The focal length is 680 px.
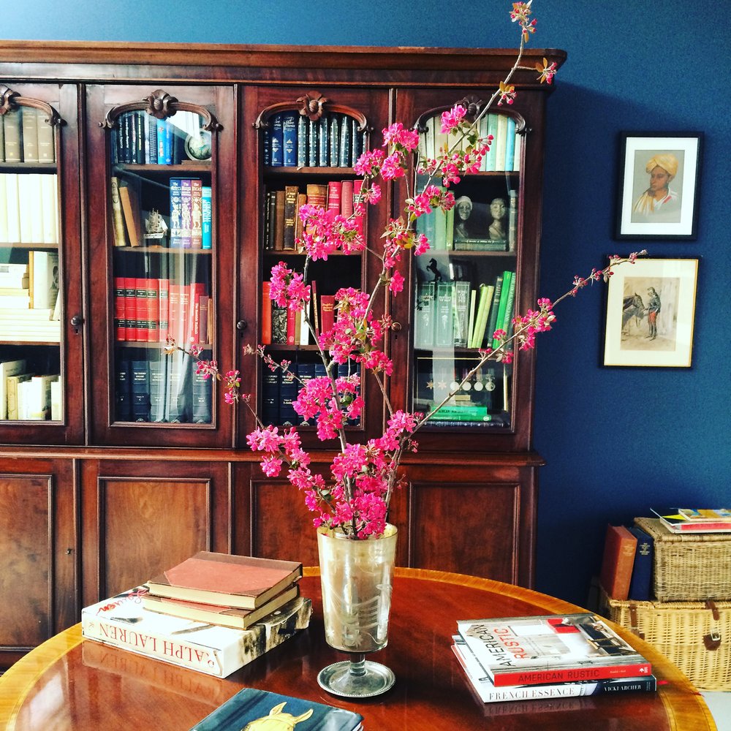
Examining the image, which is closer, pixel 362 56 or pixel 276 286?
pixel 276 286

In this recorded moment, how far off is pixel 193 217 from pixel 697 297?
2.01 meters

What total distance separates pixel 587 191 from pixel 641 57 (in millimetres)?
561

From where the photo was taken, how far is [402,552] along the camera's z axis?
2.38 meters

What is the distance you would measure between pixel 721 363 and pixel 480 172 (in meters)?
1.31

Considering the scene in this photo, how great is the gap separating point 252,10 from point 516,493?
2.14 meters

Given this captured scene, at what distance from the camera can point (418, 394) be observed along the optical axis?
2.43 m

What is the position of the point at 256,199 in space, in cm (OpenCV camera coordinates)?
(-38, -58, 236)

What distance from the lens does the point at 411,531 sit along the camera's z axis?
2.38 metres

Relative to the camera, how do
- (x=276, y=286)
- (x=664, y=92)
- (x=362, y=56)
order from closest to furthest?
(x=276, y=286), (x=362, y=56), (x=664, y=92)

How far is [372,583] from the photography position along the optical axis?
1.00 meters

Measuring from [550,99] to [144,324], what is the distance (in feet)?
5.95

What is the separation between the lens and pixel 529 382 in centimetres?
237

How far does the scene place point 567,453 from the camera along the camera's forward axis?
9.26 feet

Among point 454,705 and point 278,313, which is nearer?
point 454,705

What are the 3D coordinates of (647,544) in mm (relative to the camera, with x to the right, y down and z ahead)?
(1048, 665, 2527)

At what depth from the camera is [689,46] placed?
8.85 ft

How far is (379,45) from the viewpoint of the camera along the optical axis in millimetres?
2676

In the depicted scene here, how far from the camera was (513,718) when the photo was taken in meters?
1.00

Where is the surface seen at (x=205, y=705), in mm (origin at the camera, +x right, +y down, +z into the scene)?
(-237, 504, 1007)

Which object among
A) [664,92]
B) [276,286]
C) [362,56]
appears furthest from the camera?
[664,92]

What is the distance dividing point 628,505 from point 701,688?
2.32ft

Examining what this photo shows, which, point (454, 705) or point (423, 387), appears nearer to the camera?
point (454, 705)
